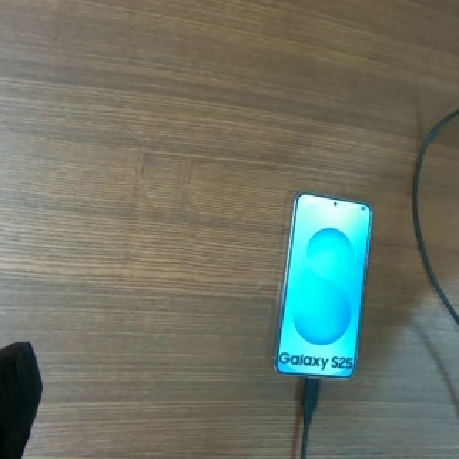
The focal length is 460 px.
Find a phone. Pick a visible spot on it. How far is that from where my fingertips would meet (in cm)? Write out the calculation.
Where the fingertips would meet: pixel (263, 367), depth ≈ 9.5 cm
Phone: pixel (318, 325), depth ≈ 37.5 cm
Ahead = object depth - fingertip depth = 37.5 - 9.5 = 28.0 cm
Right of the fingertips ≈ 4.2 cm
Down from the fingertips ≈ 6.5 cm
Total distance = √(ahead² + right² + down²) = √(28.0² + 4.2² + 6.5²) = 29.0 cm
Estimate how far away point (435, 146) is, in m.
0.436
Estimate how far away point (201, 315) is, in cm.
35.6
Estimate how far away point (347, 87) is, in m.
0.414
